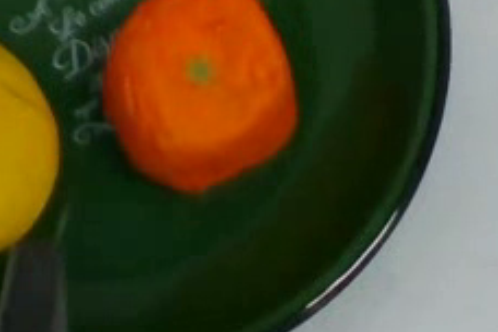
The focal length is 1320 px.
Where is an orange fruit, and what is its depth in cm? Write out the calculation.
Pixel: (197, 81)
Edges: (114, 125), (280, 42)
Size in pixels = sqrt((280 - 114)^2 + (125 - 42)^2) = 186 px
True size ≈ 5.7 cm
Depth = focal length * true size / size in pixels = 1320 * 5.7 / 186 = 40.5 cm
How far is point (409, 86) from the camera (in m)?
0.41
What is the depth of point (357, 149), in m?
0.42
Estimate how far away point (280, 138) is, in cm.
41.3
